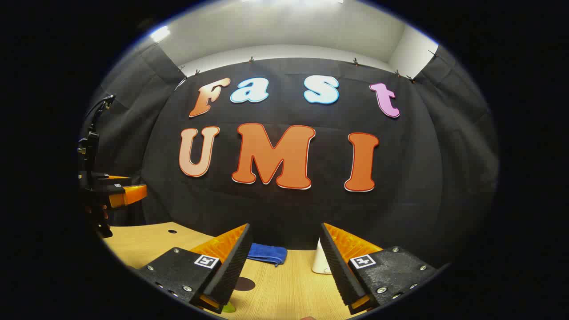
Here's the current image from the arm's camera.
point (x=288, y=166) vs point (x=194, y=72) farther ... point (x=194, y=72)
point (x=201, y=173) z distance from camera ... 57 cm
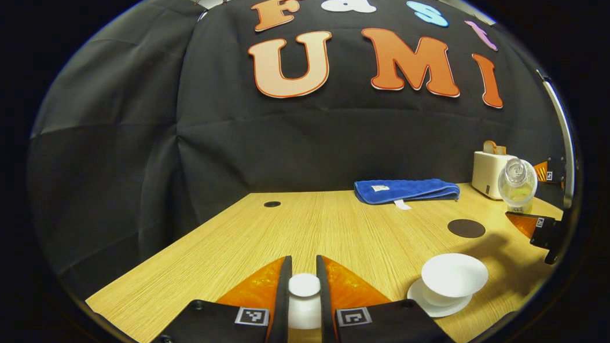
the white teacup lid at (x=304, y=301) vs point (x=453, y=137) farther ... point (x=453, y=137)
point (x=285, y=181) z distance from camera ... 67 cm
